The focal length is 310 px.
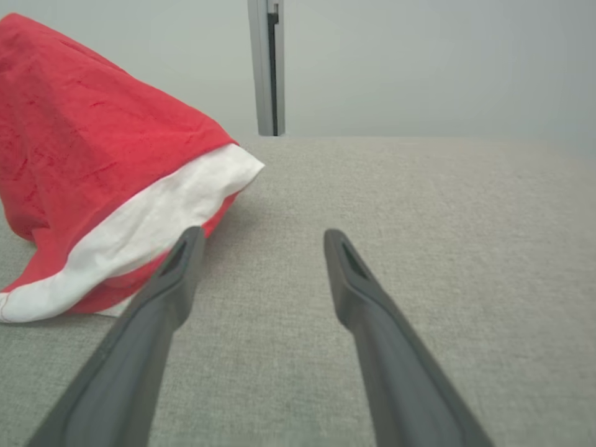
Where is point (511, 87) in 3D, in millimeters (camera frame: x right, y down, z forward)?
(418, -266, 616)

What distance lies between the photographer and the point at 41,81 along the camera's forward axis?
0.519 feet

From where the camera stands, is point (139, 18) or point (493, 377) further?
point (139, 18)

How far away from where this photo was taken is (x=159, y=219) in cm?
16.3

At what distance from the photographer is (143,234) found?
15.8 cm

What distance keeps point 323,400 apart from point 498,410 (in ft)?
0.271

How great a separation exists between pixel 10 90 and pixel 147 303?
19.6 centimetres

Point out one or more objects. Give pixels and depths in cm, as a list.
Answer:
- garment (89, 162): 15.6 cm

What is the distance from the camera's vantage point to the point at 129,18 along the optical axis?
0.573 meters

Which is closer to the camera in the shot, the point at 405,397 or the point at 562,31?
the point at 405,397

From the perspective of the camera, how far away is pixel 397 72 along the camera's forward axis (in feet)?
2.021

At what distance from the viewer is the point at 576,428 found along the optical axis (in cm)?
14.3

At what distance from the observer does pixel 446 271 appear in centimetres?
21.0

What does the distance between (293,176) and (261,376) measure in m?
0.199

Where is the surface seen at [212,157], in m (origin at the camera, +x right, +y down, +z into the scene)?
(-0.054, -0.042, 0.186)

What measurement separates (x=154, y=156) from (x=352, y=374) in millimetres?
160

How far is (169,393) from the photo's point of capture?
0.148 m

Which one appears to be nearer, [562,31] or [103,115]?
[103,115]
